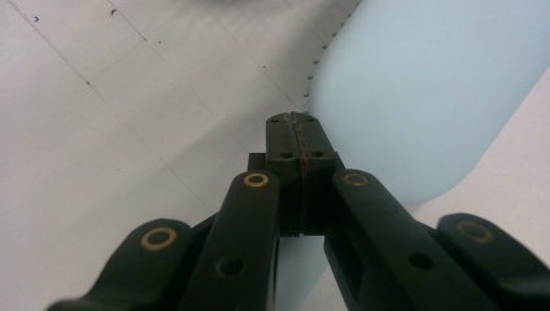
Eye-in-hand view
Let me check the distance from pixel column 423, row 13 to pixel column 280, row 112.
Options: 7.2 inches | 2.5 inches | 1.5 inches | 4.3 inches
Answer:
2.5 inches
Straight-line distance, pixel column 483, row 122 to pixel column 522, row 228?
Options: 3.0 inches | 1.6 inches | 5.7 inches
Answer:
3.0 inches
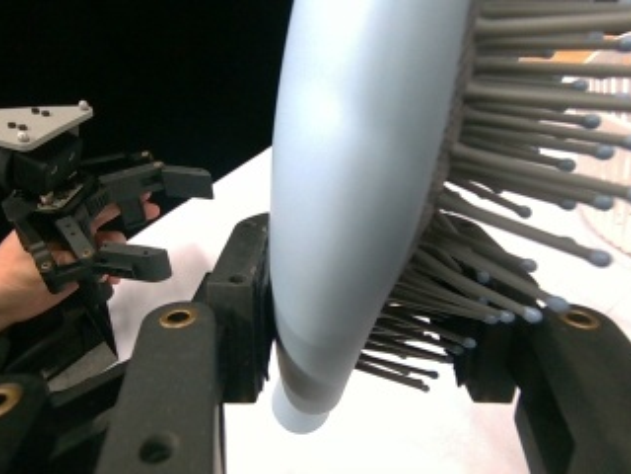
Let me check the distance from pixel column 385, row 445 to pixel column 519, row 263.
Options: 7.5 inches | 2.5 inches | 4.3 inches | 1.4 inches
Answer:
7.5 inches
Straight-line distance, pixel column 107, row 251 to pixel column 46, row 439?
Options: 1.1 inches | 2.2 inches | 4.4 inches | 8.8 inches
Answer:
8.8 inches
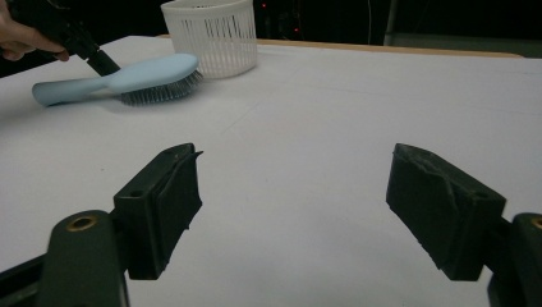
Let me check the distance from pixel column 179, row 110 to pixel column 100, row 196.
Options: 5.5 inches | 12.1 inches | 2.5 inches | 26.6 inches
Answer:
5.5 inches
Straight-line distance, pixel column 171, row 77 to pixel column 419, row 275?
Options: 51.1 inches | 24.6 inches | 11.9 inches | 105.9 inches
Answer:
11.9 inches
